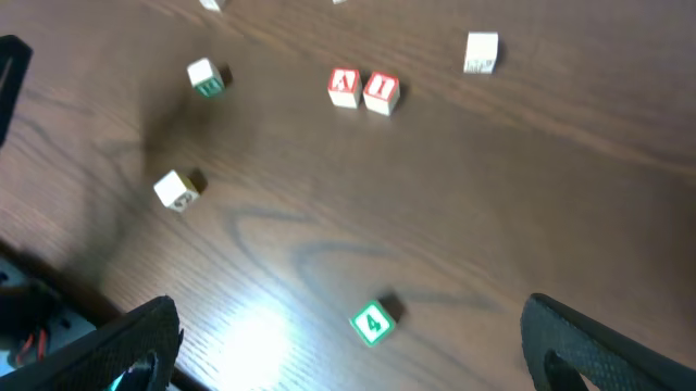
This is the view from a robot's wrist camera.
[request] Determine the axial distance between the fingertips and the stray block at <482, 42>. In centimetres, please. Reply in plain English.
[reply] For the fingertips to be even with the stray block at <482, 42>, the arm must advance 33.3 cm.
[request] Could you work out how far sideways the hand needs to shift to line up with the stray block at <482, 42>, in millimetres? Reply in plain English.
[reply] The left-right offset of the stray block at <482, 42> with respect to the end effector is 143 mm right.
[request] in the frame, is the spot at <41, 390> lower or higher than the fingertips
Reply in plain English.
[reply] The spot at <41, 390> is lower in the frame.
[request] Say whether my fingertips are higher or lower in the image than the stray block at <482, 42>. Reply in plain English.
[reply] The fingertips are lower in the image.
